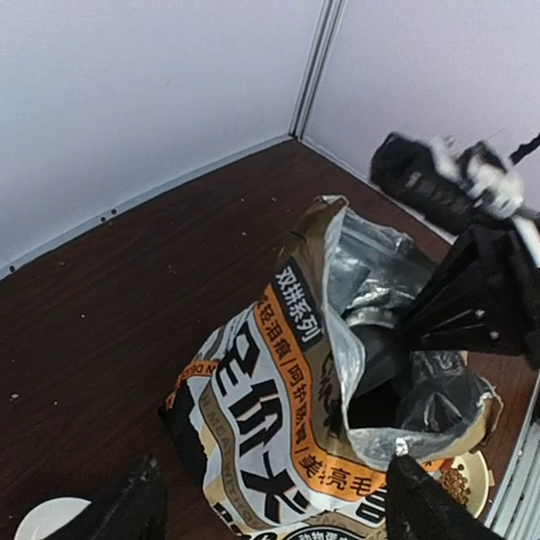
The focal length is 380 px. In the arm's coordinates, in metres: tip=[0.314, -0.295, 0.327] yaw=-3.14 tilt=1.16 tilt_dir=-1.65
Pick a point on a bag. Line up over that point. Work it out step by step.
Bag: at (276, 488)
Where the gripper would land: (217, 537)
Error right in the picture ≈ 0.020 m
Error up in the picture ≈ 0.018 m
Picture right, in the arm's axes = (cos(yaw), sin(yaw)) = (cos(-3.14), sin(-3.14)) = (-1.000, -0.002)
Picture up, in the arm's axes = (-sin(yaw), cos(yaw)) = (0.002, -1.000)
Move = error right · picture right + error up · picture up = 0.020 · (-1.000, -0.002) + 0.018 · (0.002, -1.000) = (-0.020, -0.018) m
New position = tip + move = (0.314, -0.295) + (-0.020, -0.018) = (0.294, -0.313) m
Length of the move = √((-0.020)² + (-0.018)²) = 0.027 m
Lined up already (within 0.02 m)? 0.027 ≥ 0.02, so no
